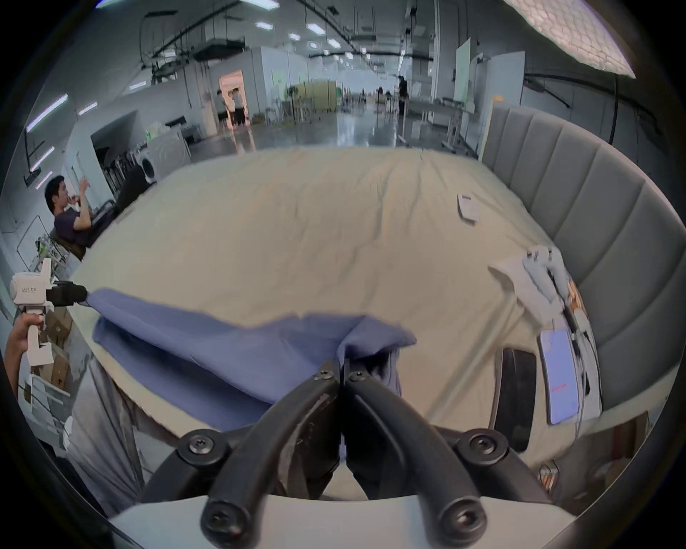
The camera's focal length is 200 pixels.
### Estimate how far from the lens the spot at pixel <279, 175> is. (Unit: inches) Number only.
24.5

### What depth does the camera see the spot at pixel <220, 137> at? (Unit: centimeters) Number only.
456.5

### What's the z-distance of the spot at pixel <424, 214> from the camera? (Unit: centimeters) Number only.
43.9

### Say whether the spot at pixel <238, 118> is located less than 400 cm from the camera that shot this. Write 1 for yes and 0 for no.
0

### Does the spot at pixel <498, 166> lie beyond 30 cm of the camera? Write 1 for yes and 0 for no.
1

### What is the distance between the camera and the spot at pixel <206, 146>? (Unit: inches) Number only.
161.4

